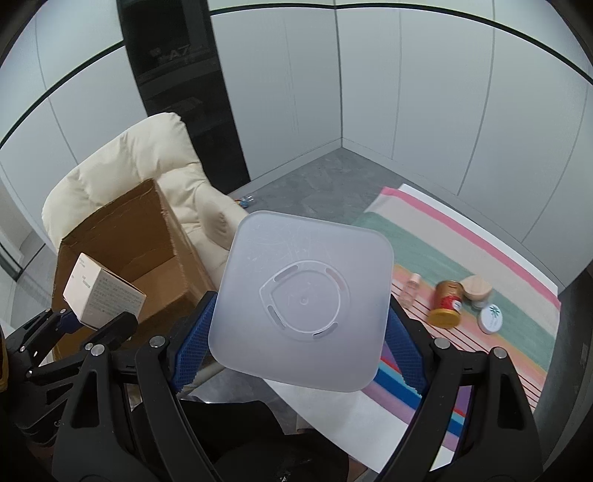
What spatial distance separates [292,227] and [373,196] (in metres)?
1.186

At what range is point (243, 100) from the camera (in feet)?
3.115

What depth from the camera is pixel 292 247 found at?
108mm

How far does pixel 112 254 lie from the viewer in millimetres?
401

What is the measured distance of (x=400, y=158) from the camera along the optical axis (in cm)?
122.8

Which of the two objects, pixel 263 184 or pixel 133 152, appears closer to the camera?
pixel 133 152

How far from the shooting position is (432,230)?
437 millimetres

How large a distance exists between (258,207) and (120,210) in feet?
2.930

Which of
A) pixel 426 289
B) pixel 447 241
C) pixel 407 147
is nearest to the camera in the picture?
pixel 426 289

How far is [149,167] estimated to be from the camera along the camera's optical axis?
0.495m

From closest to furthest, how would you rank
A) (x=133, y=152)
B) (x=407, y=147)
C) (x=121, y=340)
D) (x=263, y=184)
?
(x=121, y=340) < (x=133, y=152) < (x=407, y=147) < (x=263, y=184)

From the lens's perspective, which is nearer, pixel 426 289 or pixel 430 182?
pixel 426 289

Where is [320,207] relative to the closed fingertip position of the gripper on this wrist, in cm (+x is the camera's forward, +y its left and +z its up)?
(105.3, -12.0, 17.2)

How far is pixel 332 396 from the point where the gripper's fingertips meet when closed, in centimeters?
24.4

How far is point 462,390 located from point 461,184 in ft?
3.549

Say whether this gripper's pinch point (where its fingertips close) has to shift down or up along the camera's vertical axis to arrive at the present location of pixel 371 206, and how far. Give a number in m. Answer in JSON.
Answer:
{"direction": "up", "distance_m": 0.101}

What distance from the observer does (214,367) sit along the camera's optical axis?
36.5cm

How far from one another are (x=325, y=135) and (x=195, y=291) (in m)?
1.437

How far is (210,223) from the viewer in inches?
19.22

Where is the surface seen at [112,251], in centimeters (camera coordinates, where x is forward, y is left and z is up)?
(39.7, 42.6, -4.1)

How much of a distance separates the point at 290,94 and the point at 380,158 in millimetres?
694

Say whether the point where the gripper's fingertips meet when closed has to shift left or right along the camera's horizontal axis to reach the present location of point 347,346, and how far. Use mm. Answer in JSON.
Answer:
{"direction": "right", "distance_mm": 22}

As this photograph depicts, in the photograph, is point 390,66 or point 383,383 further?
point 390,66

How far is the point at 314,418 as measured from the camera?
24.5 centimetres

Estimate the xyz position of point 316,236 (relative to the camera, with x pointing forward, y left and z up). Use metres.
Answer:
(0.109, -0.009, -0.001)

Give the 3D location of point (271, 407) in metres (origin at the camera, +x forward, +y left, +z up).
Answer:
(0.597, 0.085, -0.577)

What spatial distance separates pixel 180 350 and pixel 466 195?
1326 millimetres
